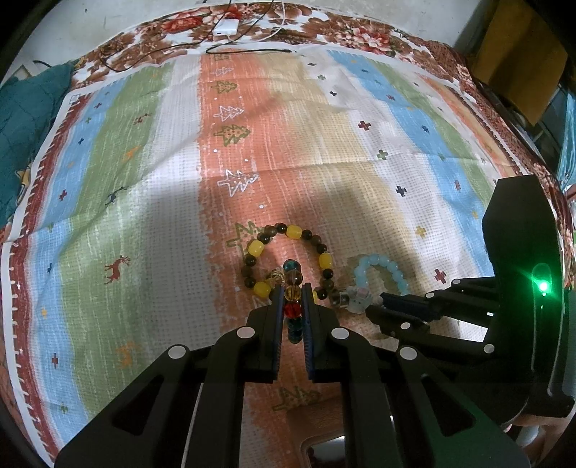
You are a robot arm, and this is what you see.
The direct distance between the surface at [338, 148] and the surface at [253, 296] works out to 0.204 m.
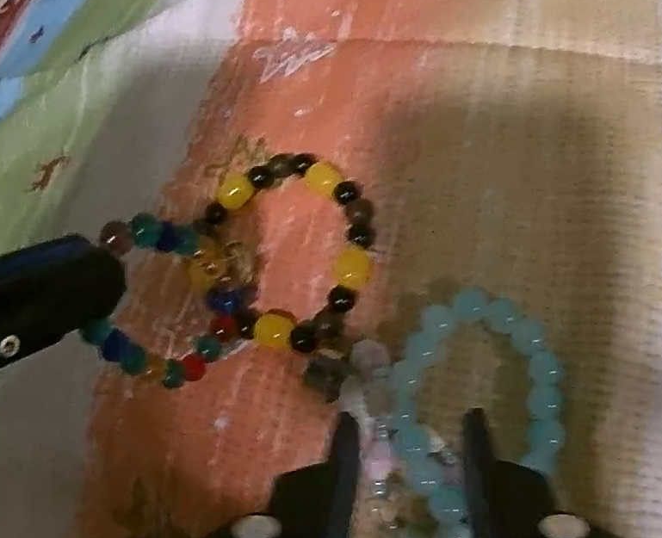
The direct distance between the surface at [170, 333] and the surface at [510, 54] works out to 0.181 m.
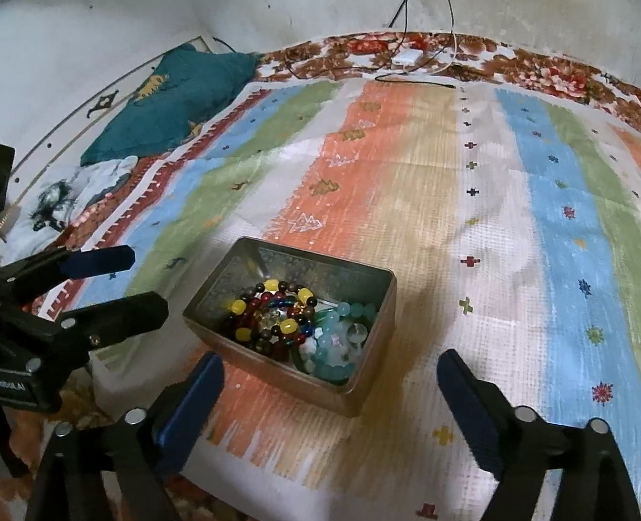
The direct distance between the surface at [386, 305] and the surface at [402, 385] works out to 0.069 m.
